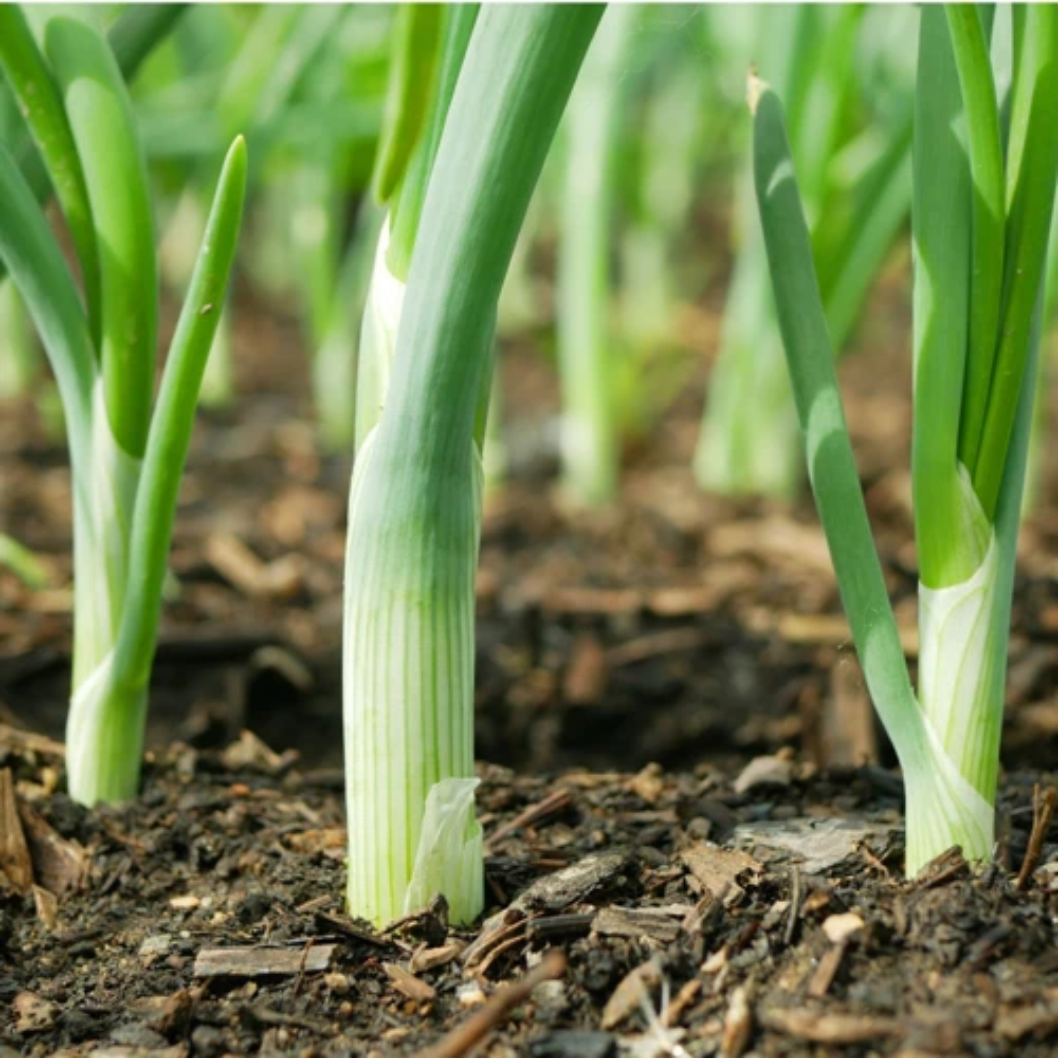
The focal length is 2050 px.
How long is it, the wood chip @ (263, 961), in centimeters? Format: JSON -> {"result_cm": 1.9}
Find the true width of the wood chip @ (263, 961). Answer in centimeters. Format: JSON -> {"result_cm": 0.4}
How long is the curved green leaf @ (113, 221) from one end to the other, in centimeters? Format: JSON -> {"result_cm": 7.0}
